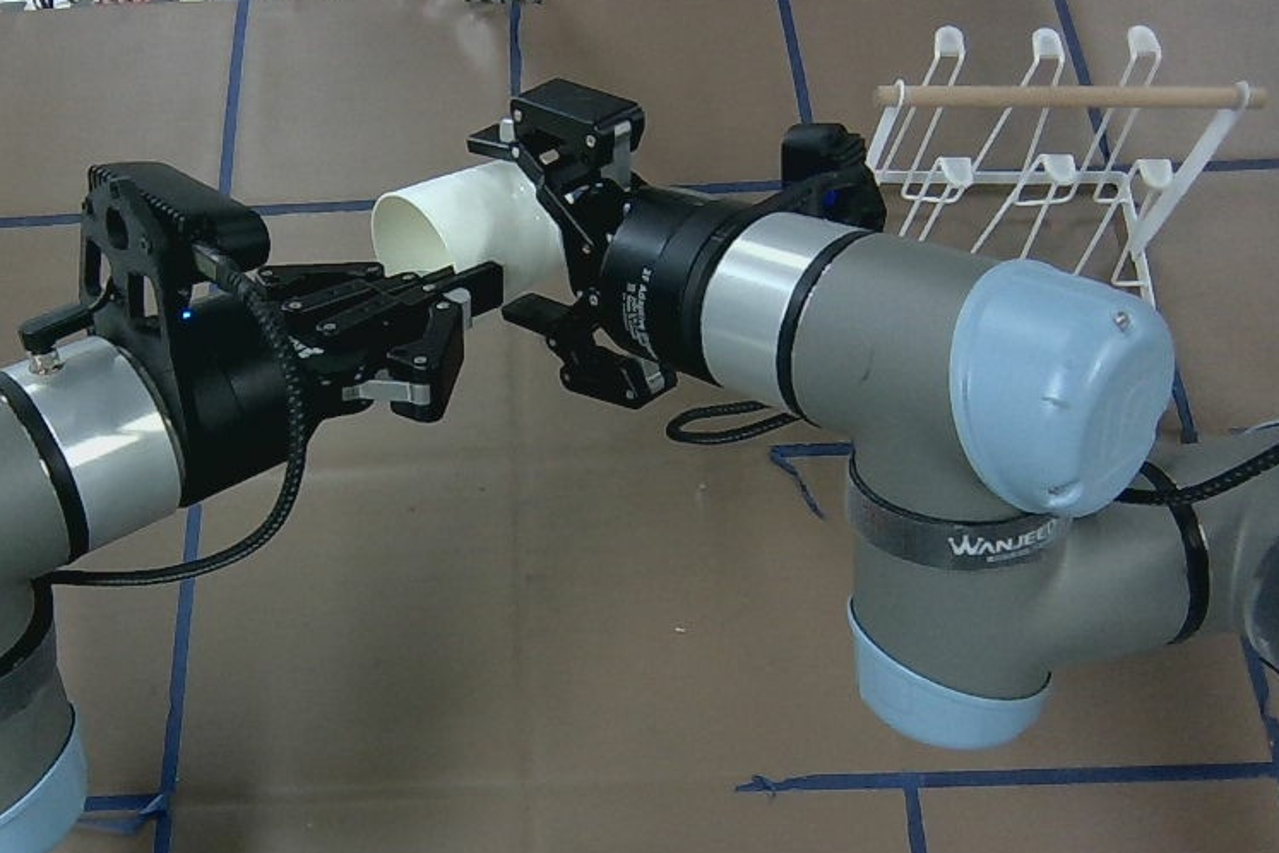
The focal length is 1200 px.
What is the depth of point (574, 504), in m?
0.868
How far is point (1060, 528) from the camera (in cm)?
42.7
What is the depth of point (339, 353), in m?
0.489
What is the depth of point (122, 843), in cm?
78.8
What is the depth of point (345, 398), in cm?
48.7
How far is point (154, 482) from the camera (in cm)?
44.2
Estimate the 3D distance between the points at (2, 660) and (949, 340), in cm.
34.5
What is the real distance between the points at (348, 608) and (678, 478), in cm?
25.6
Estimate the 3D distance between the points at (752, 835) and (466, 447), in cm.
33.7
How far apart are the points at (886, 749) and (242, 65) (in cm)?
77.1
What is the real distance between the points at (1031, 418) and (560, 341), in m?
0.268
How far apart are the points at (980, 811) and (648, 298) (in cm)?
47.2
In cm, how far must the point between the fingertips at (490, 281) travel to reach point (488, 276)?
1.1
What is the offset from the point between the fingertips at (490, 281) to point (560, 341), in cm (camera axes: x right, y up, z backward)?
3.5, -2.5, -2.6
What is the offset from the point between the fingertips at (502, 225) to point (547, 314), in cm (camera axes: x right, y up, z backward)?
2.3, -4.5, -0.4
